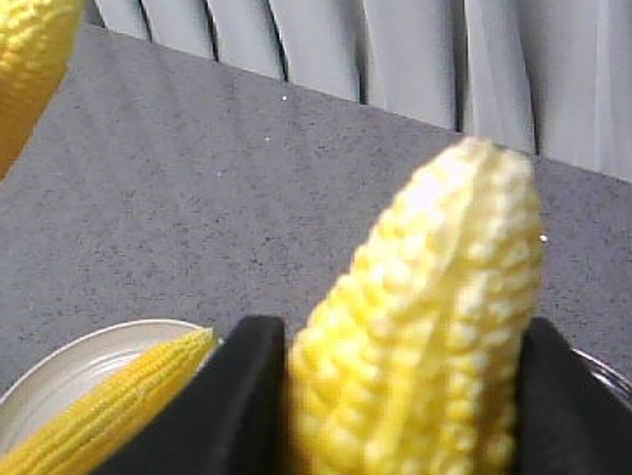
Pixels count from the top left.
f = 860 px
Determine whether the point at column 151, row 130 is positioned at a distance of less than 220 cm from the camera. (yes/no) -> yes
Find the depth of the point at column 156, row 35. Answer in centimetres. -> 105.8 cm
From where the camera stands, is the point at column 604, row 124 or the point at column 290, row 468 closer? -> the point at column 290, row 468
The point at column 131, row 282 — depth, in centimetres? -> 75.3 cm
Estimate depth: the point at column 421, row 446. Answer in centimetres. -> 10.3 cm
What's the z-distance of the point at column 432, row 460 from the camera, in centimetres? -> 10.3 cm
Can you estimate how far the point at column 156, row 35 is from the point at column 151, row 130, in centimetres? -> 17.2 cm
